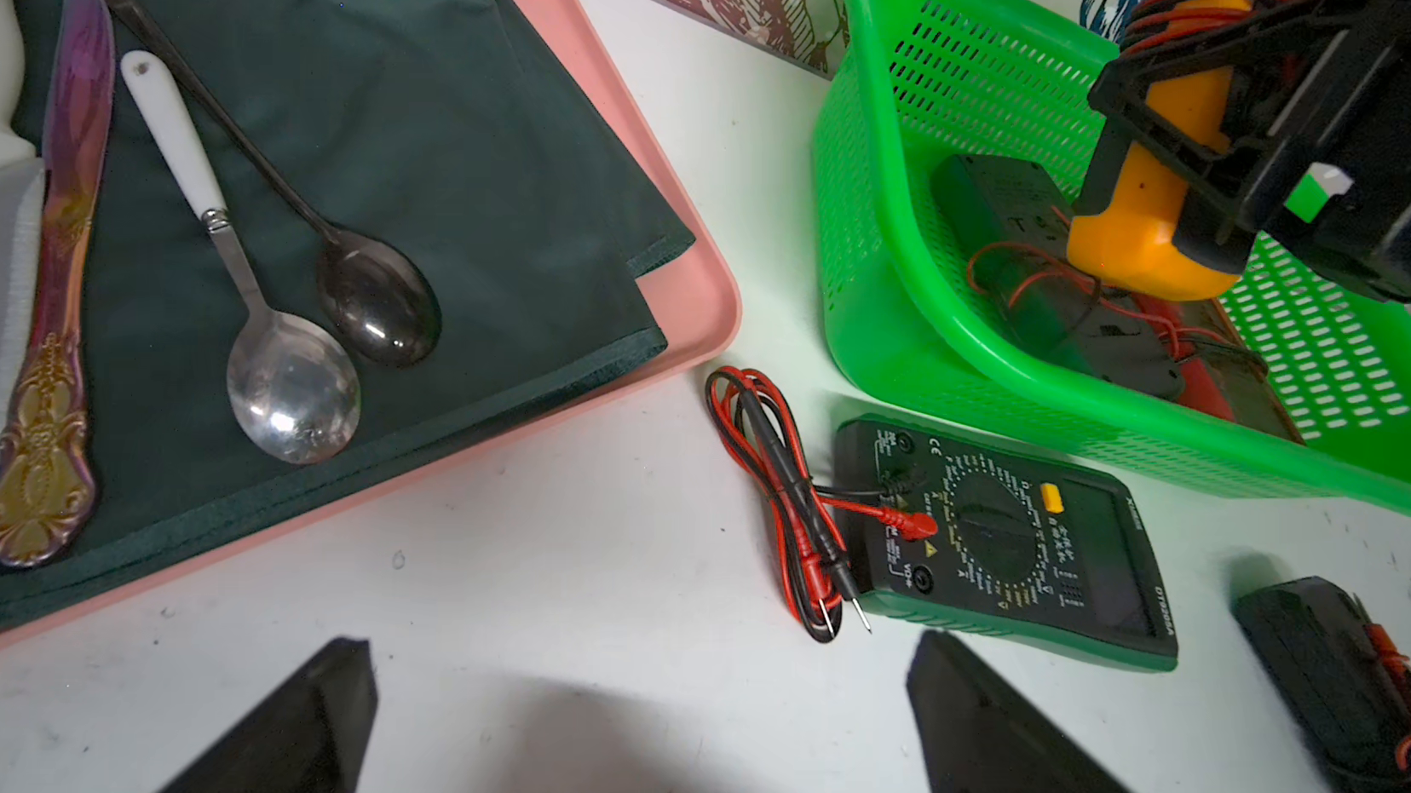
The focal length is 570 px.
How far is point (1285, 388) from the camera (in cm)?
35.7
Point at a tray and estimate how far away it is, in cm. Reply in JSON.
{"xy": [696, 307], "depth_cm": 28.3}
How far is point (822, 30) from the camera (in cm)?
44.4
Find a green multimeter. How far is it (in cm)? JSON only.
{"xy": [1038, 566], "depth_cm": 25.4}
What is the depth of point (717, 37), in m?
0.40
